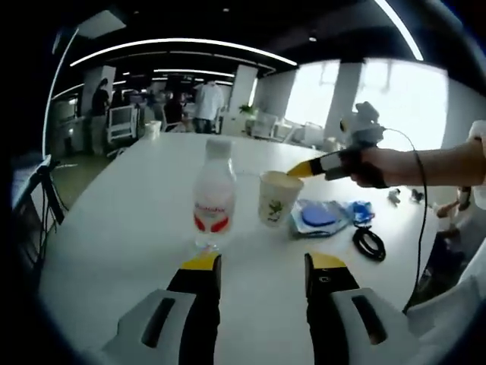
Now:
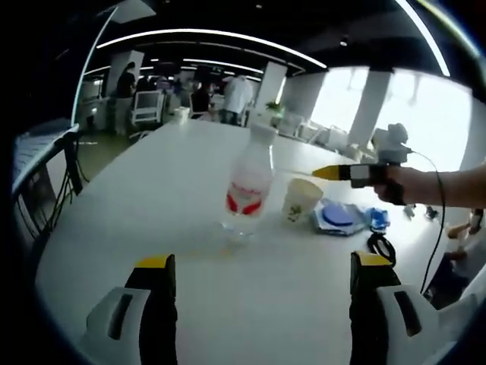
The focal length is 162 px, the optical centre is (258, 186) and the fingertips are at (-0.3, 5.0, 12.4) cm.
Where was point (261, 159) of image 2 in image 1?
[222, 175]
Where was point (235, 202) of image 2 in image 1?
[202, 222]
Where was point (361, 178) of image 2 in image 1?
[333, 167]
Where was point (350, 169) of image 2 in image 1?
[320, 161]
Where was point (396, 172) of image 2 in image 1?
[371, 155]
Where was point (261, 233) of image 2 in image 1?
[238, 245]
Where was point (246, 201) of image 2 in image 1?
[212, 220]
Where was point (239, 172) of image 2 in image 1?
[200, 191]
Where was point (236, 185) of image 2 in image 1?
[199, 205]
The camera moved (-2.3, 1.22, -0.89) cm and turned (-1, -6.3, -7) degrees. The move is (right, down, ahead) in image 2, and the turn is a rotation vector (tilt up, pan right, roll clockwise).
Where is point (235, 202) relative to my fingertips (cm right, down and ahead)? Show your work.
Match in image 1: (202, 222)
Lens distortion: too large to triangulate
Depth by eye ≈ 20.3 cm
Right of the camera = (x − centre x) × depth / focal length = (235 − 258) × 20.3 / 162 = -2.9 cm
Down from the camera = (y − centre y) × depth / focal length = (202 − 186) × 20.3 / 162 = 2.0 cm
From the fingertips = (right, down, depth) − fingertips = (-2.9, 2.0, 20.3) − (-0.3, 5.0, 12.4) = (-2.6, -3.0, 7.9) cm
Would the fingertips close on that exact spot? no
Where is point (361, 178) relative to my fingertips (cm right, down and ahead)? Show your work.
Match in image 1: (333, 167)
Lens distortion: too large to triangulate
Depth by eye ≈ 23.0 cm
Right of the camera ≈ 17.3 cm
Down from the camera ≈ -1.4 cm
From the fingertips = (right, down, depth) − fingertips = (17.3, -1.4, 23.0) − (-0.3, 5.0, 12.4) = (17.6, -6.4, 10.6) cm
Would the fingertips close on that exact spot? no
